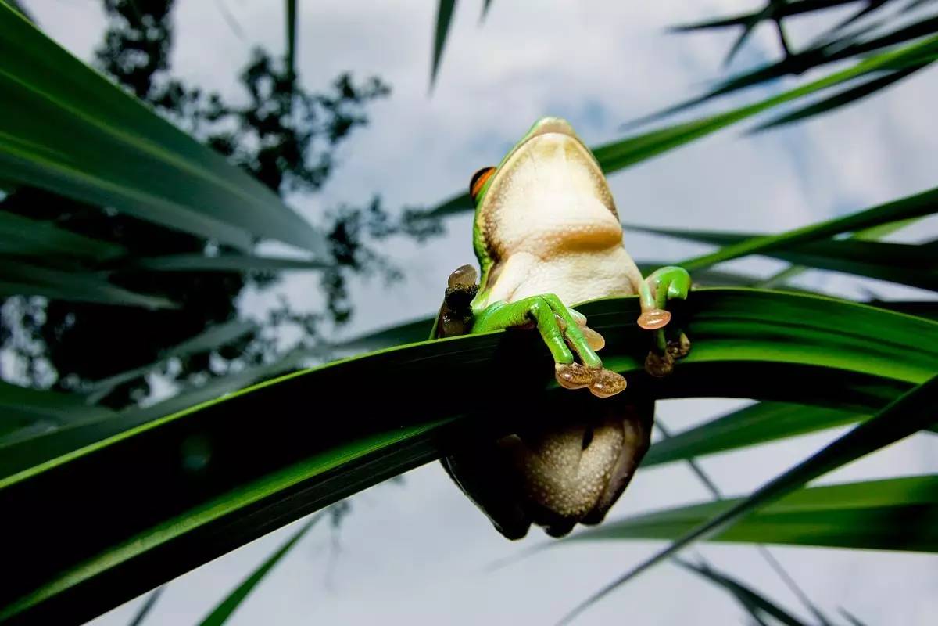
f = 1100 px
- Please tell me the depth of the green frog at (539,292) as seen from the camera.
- The range from the camera to the green frog at (539,292) is 173 millimetres.
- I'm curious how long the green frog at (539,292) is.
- The length of the green frog at (539,292) is about 65 millimetres.
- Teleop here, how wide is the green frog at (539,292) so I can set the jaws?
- For the green frog at (539,292), the width is 39 millimetres.
